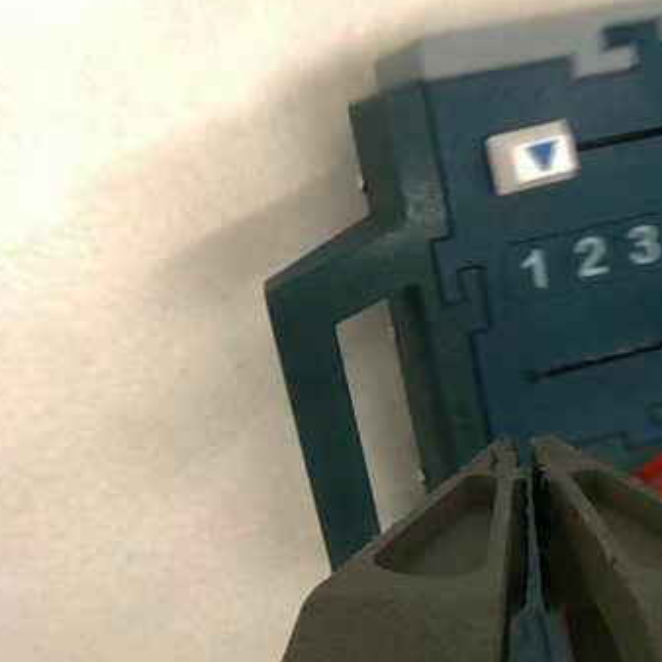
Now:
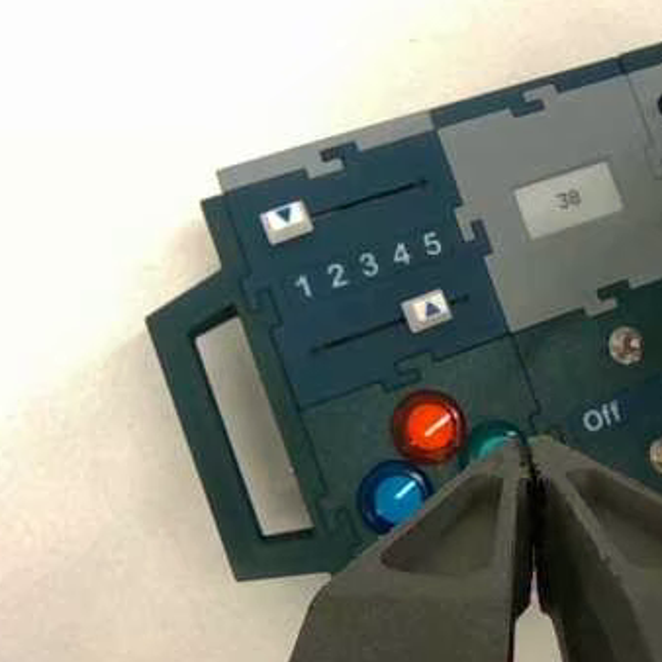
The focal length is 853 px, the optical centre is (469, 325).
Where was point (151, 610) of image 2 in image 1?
[198, 621]
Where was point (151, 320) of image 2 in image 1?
[276, 292]
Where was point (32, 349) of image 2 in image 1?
[42, 240]
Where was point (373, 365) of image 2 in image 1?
[616, 407]
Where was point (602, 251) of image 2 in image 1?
out of view
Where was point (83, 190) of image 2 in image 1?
out of view
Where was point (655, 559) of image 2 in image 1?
on the gripper
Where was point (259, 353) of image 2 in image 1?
[443, 369]
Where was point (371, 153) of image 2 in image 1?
out of view
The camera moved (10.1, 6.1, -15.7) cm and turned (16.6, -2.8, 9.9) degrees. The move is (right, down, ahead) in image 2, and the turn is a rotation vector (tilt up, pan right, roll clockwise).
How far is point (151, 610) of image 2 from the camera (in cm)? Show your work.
Match in image 1: (198, 621)
Lens distortion: small
With the camera's turn undone = (198, 621) rotated by (-16.6, 2.8, -9.9) degrees = (288, 980)
Parallax in y = 980 - 610 = 370 px
Pixels from centre = 980 - 325 = 655 px
Depth = (focal length · move down - pixels from centre · move ahead) / parallax = (853 · 6.1 - 655 · (-15.7)) / 370 = (5203.3 - (-10283.5)) / 370 = 15486.8 / 370 = 41.9 cm
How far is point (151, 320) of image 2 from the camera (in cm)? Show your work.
Match in image 1: (276, 292)
Lens distortion: small
With the camera's turn undone = (276, 292) rotated by (-16.6, 2.8, -9.9) degrees = (332, 573)
Parallax in y = 573 - 320 = 253 px
Pixels from centre = 573 - 325 = 248 px
Depth = (focal length · move down - pixels from centre · move ahead) / parallax = (853 · 6.1 - 248 · (-15.7)) / 253 = (5203.3 - (-3893.6)) / 253 = 9096.9 / 253 = 36.0 cm
